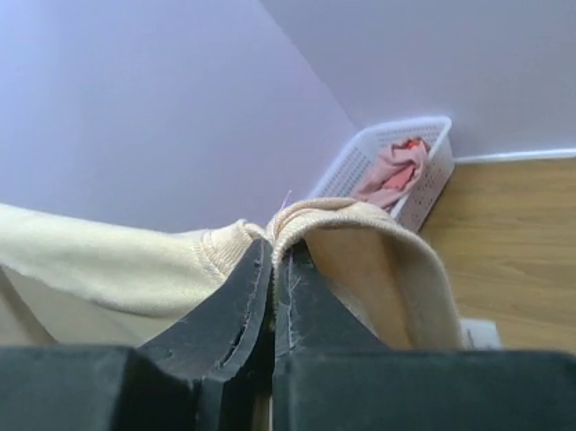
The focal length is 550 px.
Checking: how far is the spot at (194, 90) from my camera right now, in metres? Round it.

0.99 metres

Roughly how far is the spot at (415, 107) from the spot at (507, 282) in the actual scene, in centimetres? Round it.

41 centimetres

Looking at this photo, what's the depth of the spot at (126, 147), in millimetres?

916 millimetres

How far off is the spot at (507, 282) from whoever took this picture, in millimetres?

801 millimetres

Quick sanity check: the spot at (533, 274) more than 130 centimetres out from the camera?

Nope

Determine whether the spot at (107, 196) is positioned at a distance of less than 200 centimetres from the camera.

Yep

